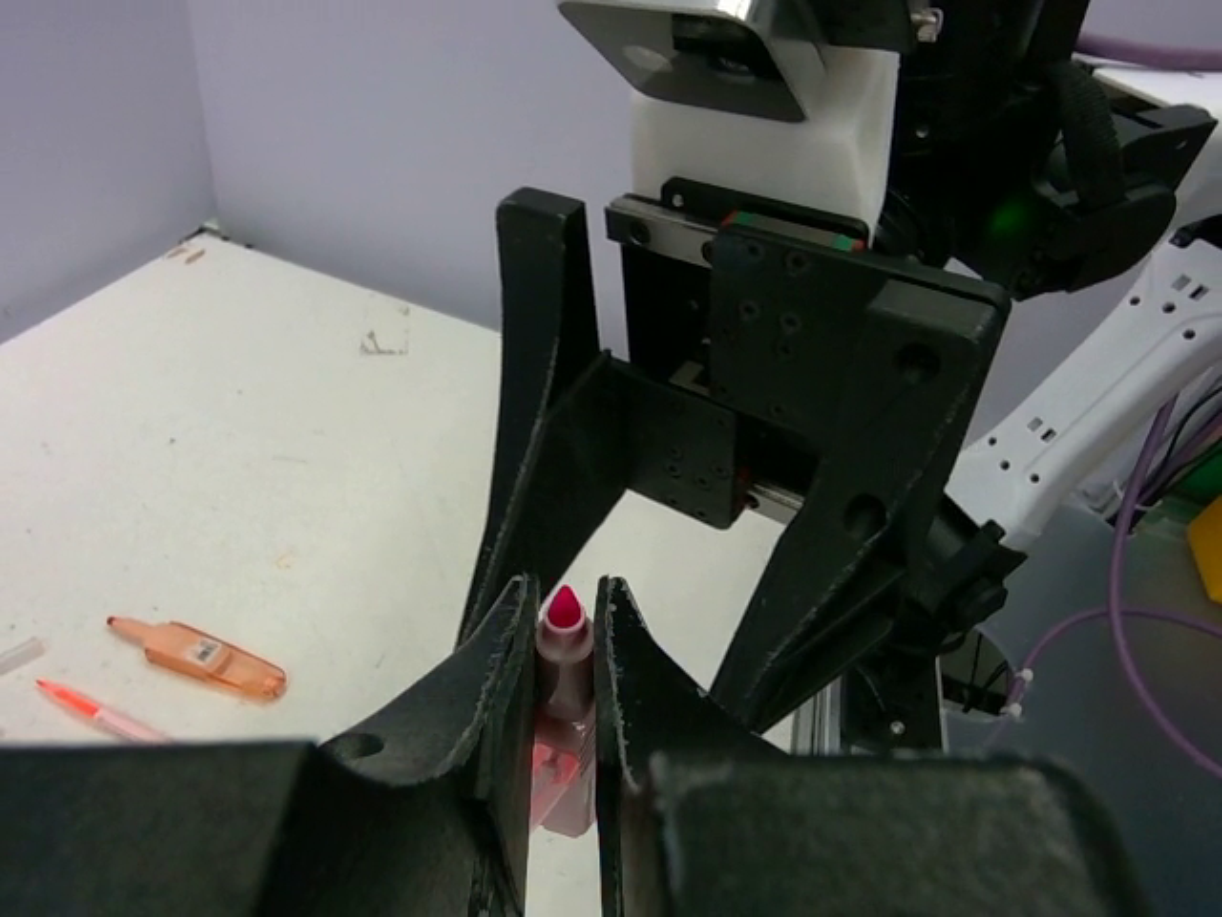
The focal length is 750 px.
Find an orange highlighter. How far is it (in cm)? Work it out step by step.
Position in the image: (197, 656)
Edge pixels: (108, 623), (285, 685)
Size in pixels = √((285 - 108)² + (685 - 623)²) = 188 px
True size ≈ 11.7 cm
Depth = focal length · true size / size in pixels = 750 · 11.7 / 188 = 46.7 cm
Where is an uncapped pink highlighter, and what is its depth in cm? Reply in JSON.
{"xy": [564, 665], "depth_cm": 12.3}
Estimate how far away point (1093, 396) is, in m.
0.427
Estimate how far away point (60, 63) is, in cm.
61.3
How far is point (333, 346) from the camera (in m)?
0.710
